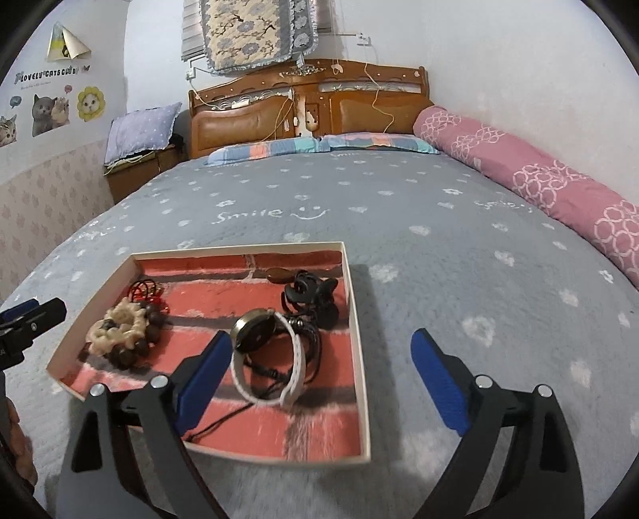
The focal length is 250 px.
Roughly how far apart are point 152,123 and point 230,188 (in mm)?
1323

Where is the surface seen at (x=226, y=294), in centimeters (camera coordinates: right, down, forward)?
(-11.1, 3.8, 27.4)

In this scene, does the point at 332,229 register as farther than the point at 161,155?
No

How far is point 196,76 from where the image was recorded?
1.334 meters

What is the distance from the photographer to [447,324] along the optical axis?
216 millimetres

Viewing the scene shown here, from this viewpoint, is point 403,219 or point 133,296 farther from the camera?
point 403,219

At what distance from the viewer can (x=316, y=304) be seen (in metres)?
0.216

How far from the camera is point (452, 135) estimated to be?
101.5cm

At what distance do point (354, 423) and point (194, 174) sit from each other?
120.7 centimetres

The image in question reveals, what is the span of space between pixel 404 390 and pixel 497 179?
871 millimetres

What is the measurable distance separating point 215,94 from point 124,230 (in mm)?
1500

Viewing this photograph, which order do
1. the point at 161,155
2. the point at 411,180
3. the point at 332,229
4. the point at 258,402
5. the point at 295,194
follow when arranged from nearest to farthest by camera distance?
the point at 258,402 → the point at 332,229 → the point at 295,194 → the point at 411,180 → the point at 161,155

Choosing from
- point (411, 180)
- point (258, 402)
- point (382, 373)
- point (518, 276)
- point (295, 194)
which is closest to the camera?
point (258, 402)

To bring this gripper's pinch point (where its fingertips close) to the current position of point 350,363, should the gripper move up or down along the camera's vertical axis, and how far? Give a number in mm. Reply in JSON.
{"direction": "down", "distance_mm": 48}

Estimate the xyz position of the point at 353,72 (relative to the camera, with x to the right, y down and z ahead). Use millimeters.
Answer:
(234, -1344, 1360)

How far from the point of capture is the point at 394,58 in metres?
1.304

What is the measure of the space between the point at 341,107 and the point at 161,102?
1.485 metres

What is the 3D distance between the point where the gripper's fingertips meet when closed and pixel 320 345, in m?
0.081

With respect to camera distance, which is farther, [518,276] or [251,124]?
[251,124]

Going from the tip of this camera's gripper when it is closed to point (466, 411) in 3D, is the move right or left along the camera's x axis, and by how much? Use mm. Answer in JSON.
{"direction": "right", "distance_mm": 47}

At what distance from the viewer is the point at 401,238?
0.367 metres

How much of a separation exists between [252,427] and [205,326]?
0.405 ft

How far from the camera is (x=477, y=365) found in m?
0.170

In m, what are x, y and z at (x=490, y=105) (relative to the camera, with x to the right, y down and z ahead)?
(0.854, -0.786, 0.828)

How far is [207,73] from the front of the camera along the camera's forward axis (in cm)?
133.1

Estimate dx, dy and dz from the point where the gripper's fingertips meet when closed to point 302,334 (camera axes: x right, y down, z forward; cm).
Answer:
(-1.8, 2.8, 8.5)

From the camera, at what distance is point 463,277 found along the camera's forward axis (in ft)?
0.898
